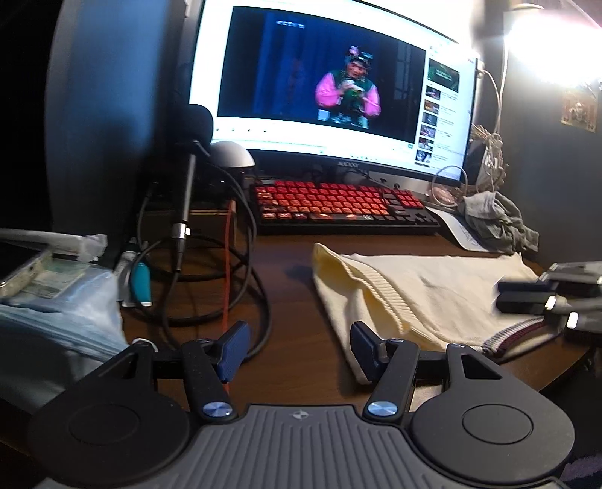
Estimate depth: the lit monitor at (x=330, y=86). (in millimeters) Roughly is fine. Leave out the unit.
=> 431
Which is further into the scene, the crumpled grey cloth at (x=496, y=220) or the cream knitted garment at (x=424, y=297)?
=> crumpled grey cloth
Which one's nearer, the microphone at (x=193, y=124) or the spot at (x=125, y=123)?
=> spot at (x=125, y=123)
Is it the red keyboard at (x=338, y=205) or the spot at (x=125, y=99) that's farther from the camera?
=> red keyboard at (x=338, y=205)
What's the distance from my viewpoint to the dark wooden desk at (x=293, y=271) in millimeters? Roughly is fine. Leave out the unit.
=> 334
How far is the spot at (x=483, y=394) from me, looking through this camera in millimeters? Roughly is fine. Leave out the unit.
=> 58
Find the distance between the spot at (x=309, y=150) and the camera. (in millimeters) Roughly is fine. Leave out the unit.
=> 482
